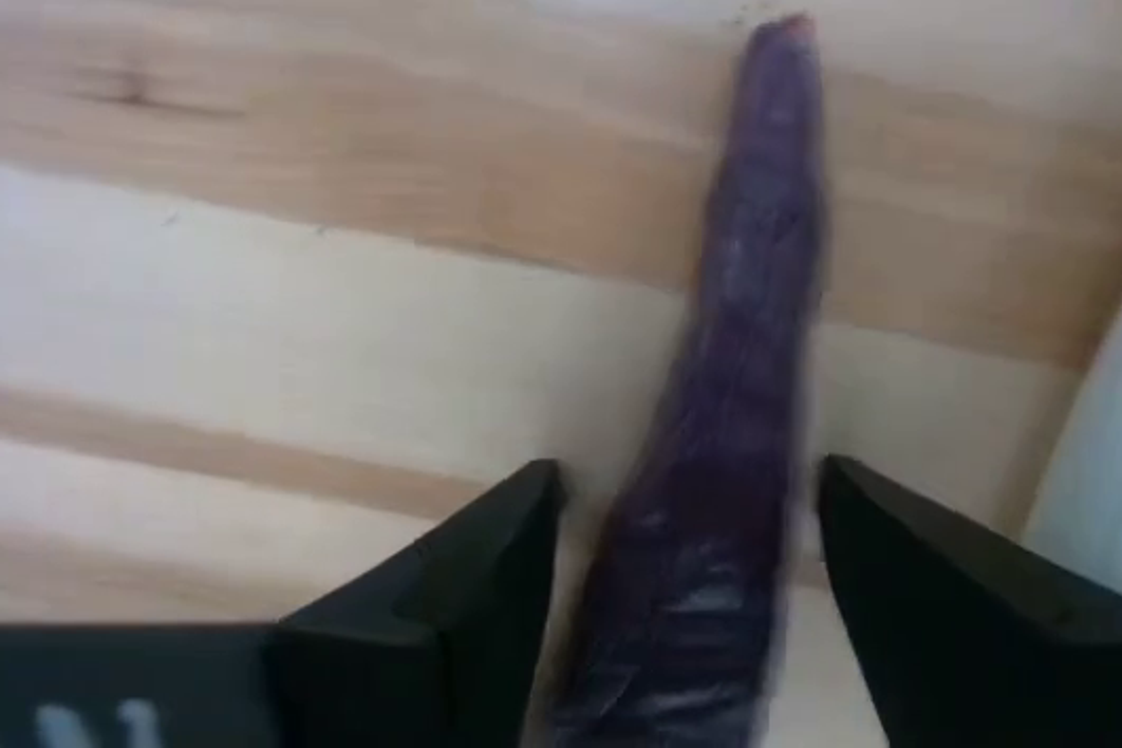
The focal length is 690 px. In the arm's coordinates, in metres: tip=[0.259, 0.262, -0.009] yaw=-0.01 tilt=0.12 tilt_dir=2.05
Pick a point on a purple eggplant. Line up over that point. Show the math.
Purple eggplant: at (713, 453)
Spot straight below the gripper: (687, 487)
Error right in the image ≈ 0.003 m
Error up in the image ≈ 0.011 m
Image right, in the arm's axes = (cos(yaw), sin(yaw)) = (cos(-0.01), sin(-0.01)) = (1.000, -0.010)
Image up, in the arm's axes = (-sin(yaw), cos(yaw)) = (0.010, 1.000)
Move = error right * image right + error up * image up = 0.003 * (1.000, -0.010) + 0.011 * (0.010, 1.000) = (0.003, 0.011) m
Target = tip + move = (0.259, 0.262) + (0.003, 0.011) = (0.262, 0.273) m
Length of the move = sqrt(0.003^2 + 0.011^2) = 0.011 m
Lined up to begin with (within 0.02 m)? 0.011 < 0.02, so yes
